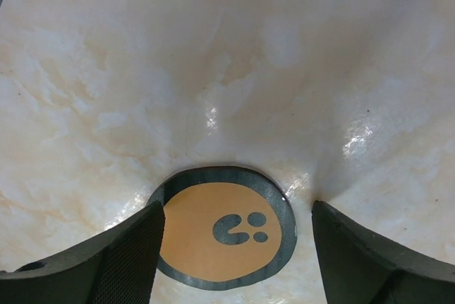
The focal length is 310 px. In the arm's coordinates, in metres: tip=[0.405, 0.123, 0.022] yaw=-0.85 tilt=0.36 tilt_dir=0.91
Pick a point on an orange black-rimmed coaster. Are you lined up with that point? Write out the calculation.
Orange black-rimmed coaster: pixel (229, 240)
Where the gripper would land: (238, 205)
Error right in the picture: about -0.004 m
Error up in the picture: about -0.024 m
Picture right, in the arm's axes = (cos(yaw), sin(yaw)) = (cos(-0.85), sin(-0.85)) = (0.660, -0.751)
Picture up, in the arm's axes = (-sin(yaw), cos(yaw)) = (0.751, 0.660)
Move = error right * picture right + error up * picture up = -0.004 * (0.660, -0.751) + (-0.024) * (0.751, 0.660) = (-0.021, -0.013) m
New position = tip + move = (0.405, 0.123) + (-0.021, -0.013) = (0.384, 0.110) m
Length of the move = sqrt((-0.021)^2 + (-0.013)^2) = 0.025 m
Lined up (within 0.02 m)? 0.025 >= 0.02, so no
